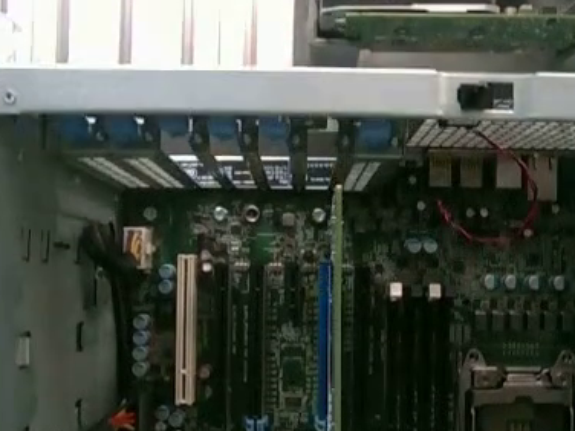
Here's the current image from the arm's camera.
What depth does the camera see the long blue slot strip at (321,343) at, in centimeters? approximately 35 cm
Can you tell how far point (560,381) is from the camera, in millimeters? approximately 342 mm
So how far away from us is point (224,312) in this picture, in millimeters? approximately 348 mm
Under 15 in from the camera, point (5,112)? yes
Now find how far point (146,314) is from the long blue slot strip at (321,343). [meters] approximately 0.11 m
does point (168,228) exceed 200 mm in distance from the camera yes
